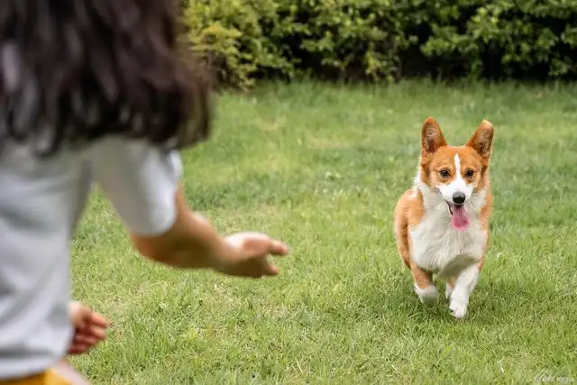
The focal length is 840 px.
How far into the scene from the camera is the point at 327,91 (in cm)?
1022

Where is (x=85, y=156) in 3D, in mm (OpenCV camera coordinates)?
(-281, -50, 1161)

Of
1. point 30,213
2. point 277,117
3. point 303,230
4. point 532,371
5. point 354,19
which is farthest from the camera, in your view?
point 354,19

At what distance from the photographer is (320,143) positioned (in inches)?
316

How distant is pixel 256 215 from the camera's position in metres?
5.89

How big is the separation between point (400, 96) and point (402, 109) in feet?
1.99

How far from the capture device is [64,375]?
4.36ft

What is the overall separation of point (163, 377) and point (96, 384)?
28 cm

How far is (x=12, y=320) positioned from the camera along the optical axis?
3.83 feet

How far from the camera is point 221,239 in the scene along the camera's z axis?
1.48 meters

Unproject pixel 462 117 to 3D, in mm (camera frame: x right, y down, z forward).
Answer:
(1869, -802, 9000)

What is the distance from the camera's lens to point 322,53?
11070mm

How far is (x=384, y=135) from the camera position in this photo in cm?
827

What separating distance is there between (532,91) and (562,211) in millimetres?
5085

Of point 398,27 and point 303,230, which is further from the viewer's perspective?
point 398,27

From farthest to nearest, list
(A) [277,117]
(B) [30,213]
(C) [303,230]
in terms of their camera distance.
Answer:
(A) [277,117], (C) [303,230], (B) [30,213]

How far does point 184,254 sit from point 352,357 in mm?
2387

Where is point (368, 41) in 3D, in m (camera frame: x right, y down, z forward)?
(1.04, -1.97, 10.95)

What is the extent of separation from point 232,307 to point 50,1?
330cm

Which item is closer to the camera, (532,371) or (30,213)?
(30,213)

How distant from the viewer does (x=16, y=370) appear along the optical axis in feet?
3.89

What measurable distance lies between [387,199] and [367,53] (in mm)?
4976
